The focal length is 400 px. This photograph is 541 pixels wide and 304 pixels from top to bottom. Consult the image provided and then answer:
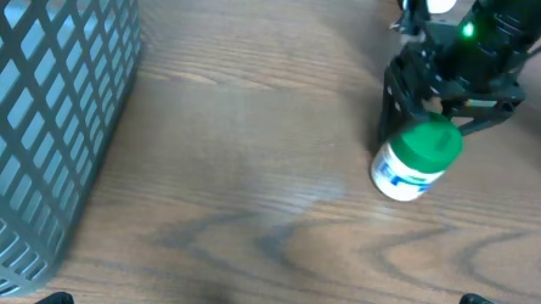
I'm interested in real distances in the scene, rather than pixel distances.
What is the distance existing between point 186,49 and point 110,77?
0.17 metres

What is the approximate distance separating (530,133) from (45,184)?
0.57 metres

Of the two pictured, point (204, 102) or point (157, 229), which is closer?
point (157, 229)

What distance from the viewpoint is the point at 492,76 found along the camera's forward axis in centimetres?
32.4

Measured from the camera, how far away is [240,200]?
42.6 centimetres

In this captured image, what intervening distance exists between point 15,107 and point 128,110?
24.4cm

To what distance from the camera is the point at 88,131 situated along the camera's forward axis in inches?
14.02

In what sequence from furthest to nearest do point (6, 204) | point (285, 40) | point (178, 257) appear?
point (285, 40) → point (178, 257) → point (6, 204)

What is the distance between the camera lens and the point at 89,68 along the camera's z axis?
0.34m

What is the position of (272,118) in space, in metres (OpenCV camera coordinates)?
(0.003, -0.041, 0.494)

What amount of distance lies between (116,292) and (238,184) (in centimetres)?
16.5

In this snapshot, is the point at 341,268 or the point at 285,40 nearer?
the point at 341,268

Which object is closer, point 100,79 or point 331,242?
point 100,79

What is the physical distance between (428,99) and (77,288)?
36.0 centimetres

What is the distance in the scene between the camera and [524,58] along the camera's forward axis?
1.028 ft

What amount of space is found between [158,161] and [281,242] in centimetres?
16.5

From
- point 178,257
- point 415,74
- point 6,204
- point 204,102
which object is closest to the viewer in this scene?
point 6,204

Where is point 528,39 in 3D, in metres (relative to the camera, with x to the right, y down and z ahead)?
(0.188, -0.082, 0.296)

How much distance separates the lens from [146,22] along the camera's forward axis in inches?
22.26

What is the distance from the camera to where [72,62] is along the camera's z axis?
301 mm

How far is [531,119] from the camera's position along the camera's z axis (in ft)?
1.78

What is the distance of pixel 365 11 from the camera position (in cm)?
63.4

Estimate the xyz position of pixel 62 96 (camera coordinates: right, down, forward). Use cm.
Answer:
(-15.5, -4.1, 29.2)
